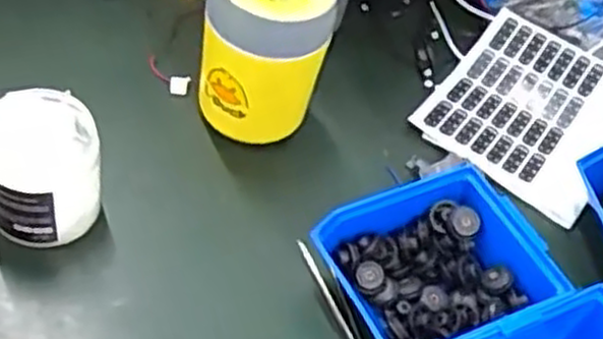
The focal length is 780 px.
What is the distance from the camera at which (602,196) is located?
0.634 metres

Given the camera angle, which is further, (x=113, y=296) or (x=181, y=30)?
(x=181, y=30)

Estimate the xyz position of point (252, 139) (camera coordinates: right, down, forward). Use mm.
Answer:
(-39, -23, 621)

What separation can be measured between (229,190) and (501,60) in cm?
30.5

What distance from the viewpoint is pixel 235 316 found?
52.3cm

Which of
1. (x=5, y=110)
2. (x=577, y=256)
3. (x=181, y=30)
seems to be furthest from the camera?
(x=181, y=30)

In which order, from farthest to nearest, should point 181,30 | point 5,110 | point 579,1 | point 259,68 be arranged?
1. point 579,1
2. point 181,30
3. point 259,68
4. point 5,110

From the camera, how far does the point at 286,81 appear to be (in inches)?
22.60

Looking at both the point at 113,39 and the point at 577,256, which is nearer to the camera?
the point at 577,256

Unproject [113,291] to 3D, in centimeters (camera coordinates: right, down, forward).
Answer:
(-12.6, 8.2, 51.7)

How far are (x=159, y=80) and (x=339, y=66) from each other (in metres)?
0.160

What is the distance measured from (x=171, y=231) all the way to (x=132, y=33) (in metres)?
0.230

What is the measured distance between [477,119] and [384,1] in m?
0.174

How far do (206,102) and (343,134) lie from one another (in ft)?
0.391

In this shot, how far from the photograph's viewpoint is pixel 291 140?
0.640 metres

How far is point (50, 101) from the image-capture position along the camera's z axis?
20.34 inches

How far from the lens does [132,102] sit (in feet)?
2.155

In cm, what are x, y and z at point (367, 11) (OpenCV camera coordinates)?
(6.5, -15.6, 77.8)

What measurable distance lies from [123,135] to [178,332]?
0.194m

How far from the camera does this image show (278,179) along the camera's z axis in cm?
62.7

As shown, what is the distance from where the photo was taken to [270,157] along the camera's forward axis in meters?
0.635

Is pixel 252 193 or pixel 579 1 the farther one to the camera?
pixel 579 1

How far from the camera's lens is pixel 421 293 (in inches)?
21.38
